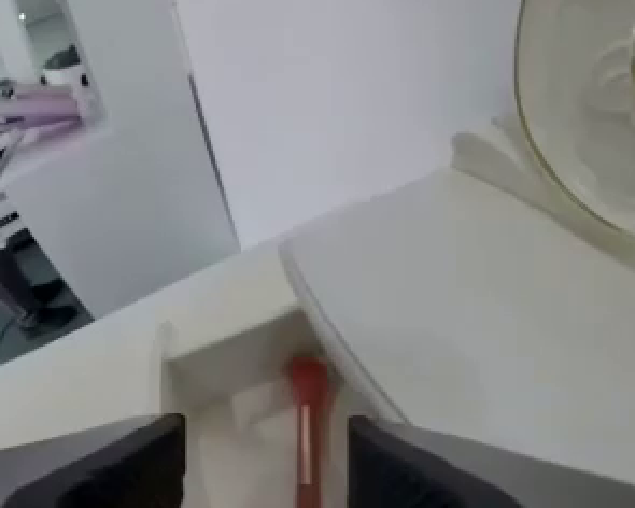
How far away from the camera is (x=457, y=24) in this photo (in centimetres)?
20.5

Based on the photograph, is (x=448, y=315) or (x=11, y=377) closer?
(x=448, y=315)

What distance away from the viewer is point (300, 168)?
20.82 inches

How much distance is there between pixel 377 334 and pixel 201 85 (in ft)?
2.909

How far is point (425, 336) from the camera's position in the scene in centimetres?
11.9

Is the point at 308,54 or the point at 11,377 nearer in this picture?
the point at 11,377

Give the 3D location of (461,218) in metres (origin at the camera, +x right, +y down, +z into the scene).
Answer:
(0.079, -0.019, 0.175)

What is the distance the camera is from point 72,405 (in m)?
0.191

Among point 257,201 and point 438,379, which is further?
point 257,201

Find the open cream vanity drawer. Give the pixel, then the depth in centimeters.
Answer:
(201,356), 15.1 centimeters

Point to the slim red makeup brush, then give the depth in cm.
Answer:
(306, 489), 13.8 cm

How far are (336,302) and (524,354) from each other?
74mm

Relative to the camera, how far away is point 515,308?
12.6 cm

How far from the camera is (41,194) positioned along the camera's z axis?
28.48 inches

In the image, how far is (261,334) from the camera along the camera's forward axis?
0.164 metres

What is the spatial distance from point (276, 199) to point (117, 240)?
630mm

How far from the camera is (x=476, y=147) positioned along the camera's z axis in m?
0.184

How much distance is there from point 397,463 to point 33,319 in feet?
5.709

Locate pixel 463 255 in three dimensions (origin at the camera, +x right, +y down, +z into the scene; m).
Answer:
(0.070, 0.000, 0.152)
